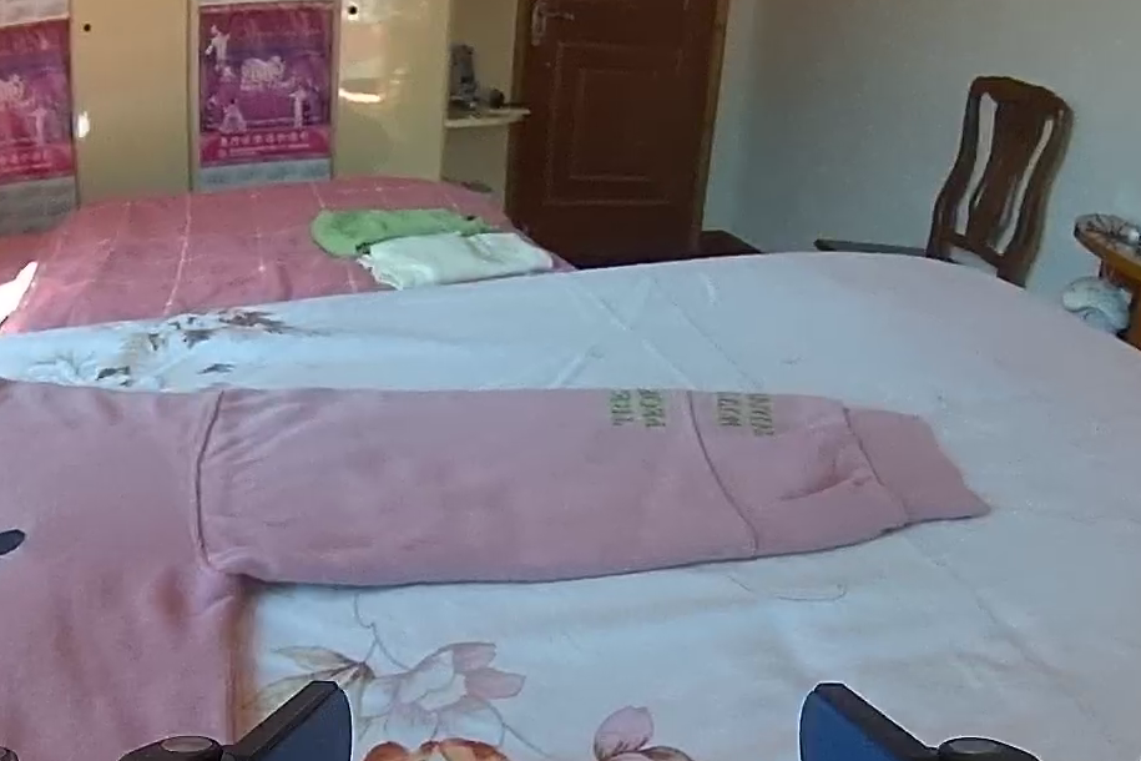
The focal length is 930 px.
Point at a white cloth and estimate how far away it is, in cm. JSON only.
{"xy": [407, 262], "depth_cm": 142.1}
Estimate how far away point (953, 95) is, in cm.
234.3
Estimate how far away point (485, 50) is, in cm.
280.9
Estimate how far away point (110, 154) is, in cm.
218.0
